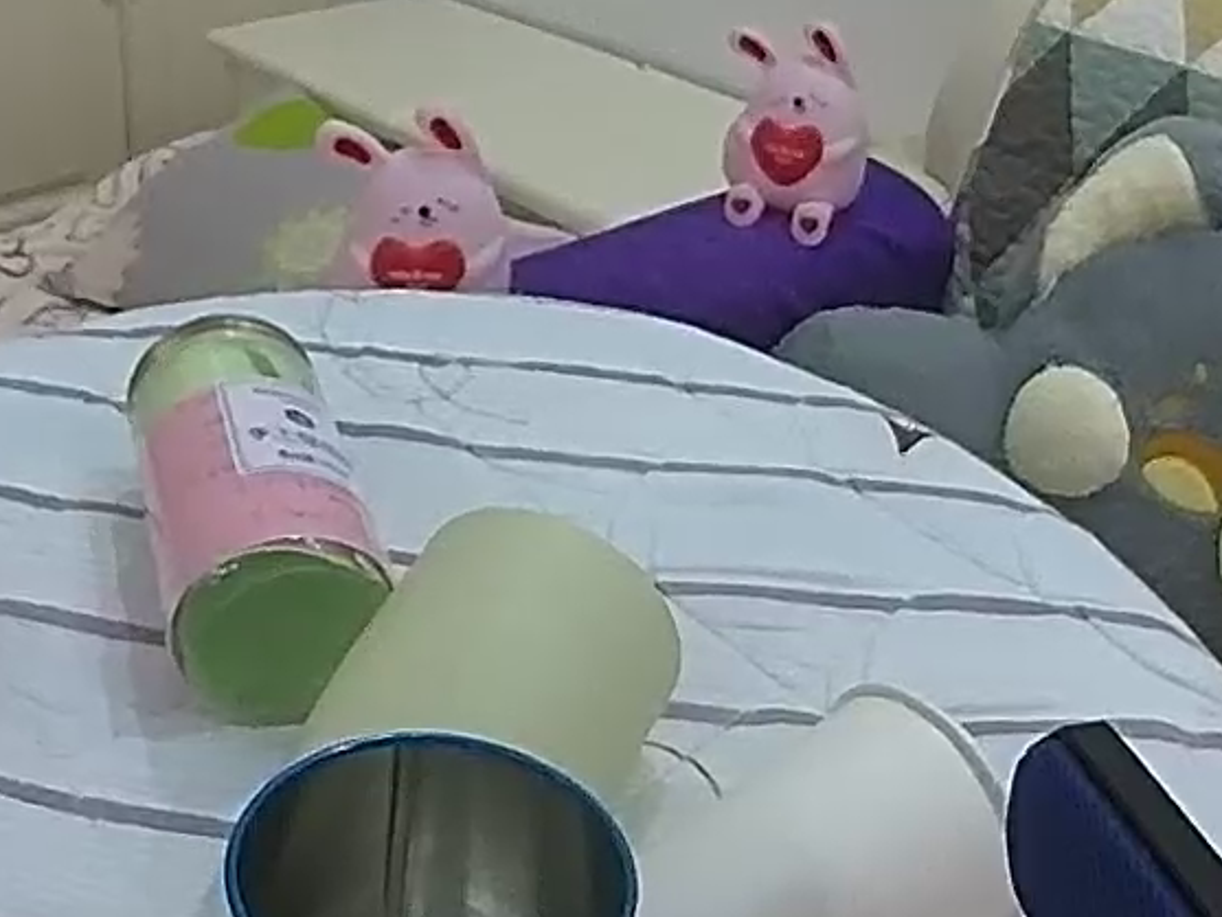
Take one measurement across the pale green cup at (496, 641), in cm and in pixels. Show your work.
Actual size ≈ 7.9 cm
Edges: (373, 617), (679, 677)
Size in pixels = √((679 - 373)² + (677 - 617)²) = 312 px
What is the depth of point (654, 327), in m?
0.584
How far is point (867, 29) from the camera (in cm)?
140.4
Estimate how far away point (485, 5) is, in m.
1.949
